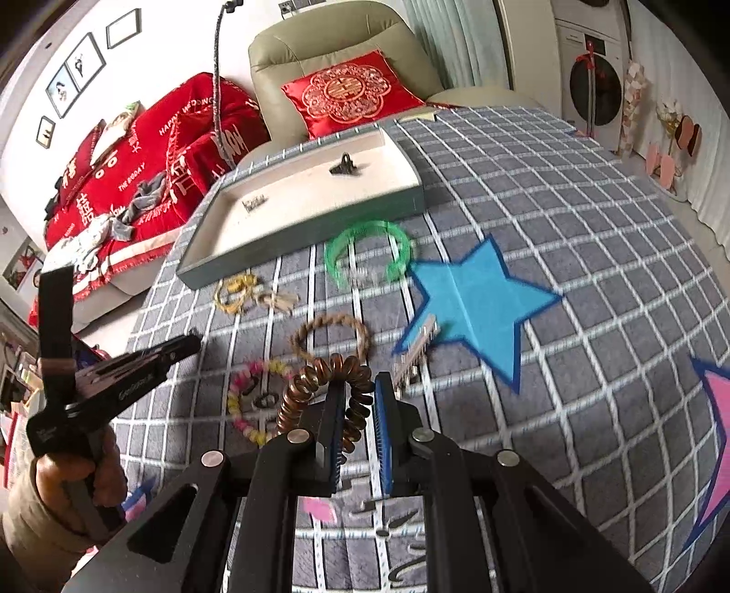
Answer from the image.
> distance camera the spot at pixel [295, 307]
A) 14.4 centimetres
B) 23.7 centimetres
B) 23.7 centimetres
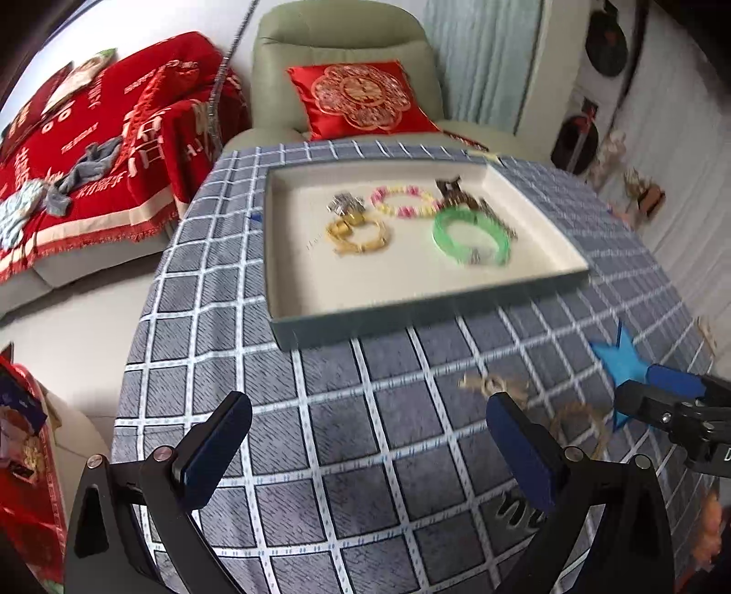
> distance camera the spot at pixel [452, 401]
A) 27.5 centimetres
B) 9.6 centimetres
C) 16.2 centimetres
C) 16.2 centimetres
